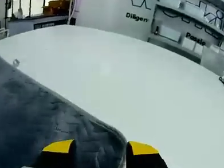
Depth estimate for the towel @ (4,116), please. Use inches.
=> Roughly 5.3 inches.
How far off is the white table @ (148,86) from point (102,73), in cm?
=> Roughly 12.7 centimetres.
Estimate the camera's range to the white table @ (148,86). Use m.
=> Roughly 0.307 metres.
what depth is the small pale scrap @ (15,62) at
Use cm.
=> Roughly 28.3 centimetres.
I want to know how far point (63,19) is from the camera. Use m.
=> Roughly 2.263 metres.
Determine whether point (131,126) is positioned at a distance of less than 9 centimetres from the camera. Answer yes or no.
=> No.
